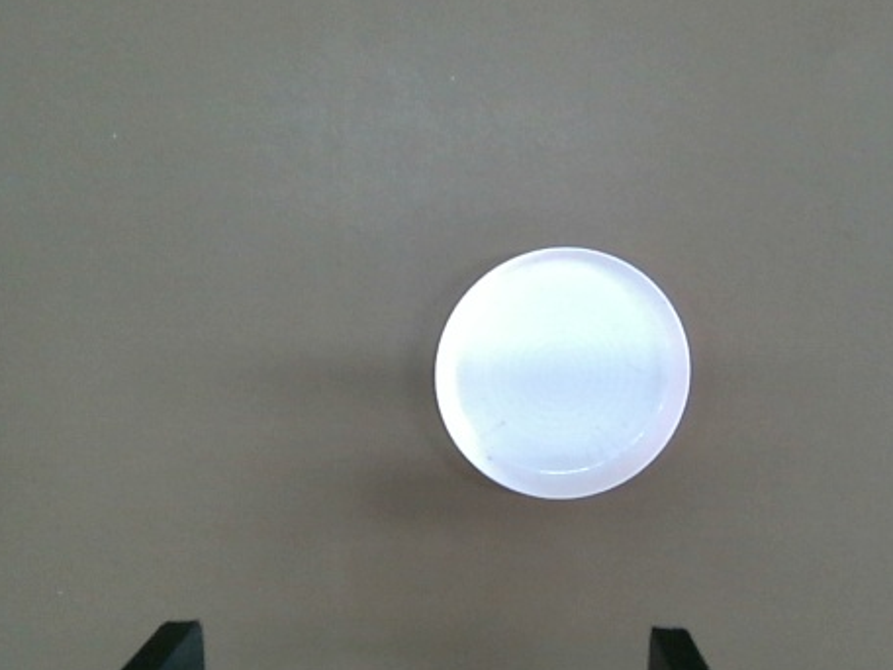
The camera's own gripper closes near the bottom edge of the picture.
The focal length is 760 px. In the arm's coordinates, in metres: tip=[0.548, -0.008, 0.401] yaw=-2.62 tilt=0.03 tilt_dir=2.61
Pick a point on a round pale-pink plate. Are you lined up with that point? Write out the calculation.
Round pale-pink plate: pixel (561, 373)
Where the gripper would land: (453, 373)
Gap right in the image ≈ 0.080 m
Gap up in the image ≈ -0.002 m
Image right, in the arm's axes = (cos(yaw), sin(yaw)) = (cos(-2.62), sin(-2.62)) = (-0.867, -0.498)
Image up, in the arm's axes = (-sin(yaw), cos(yaw)) = (0.498, -0.867)
Move = gap right * image right + gap up * image up = 0.080 * (-0.867, -0.498) + (-0.002) * (0.498, -0.867) = (-0.070, -0.038) m
Goal = tip + move = (0.548, -0.008) + (-0.070, -0.038) = (0.478, -0.046) m
Length of the move = sqrt((-0.070)^2 + (-0.038)^2) = 0.080 m
Lined up (within 0.02 m)? 0.080 >= 0.02, so no
